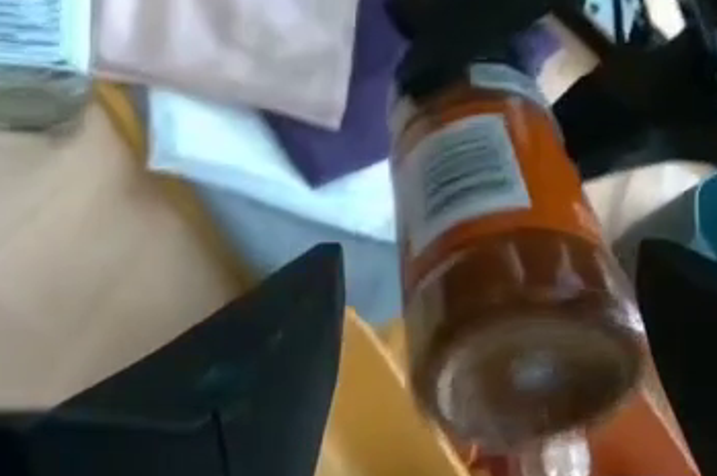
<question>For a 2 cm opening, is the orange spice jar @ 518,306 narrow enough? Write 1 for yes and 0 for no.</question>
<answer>0</answer>
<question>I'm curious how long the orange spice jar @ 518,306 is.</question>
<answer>about 0.080 m</answer>
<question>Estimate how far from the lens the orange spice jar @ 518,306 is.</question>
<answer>about 0.114 m</answer>
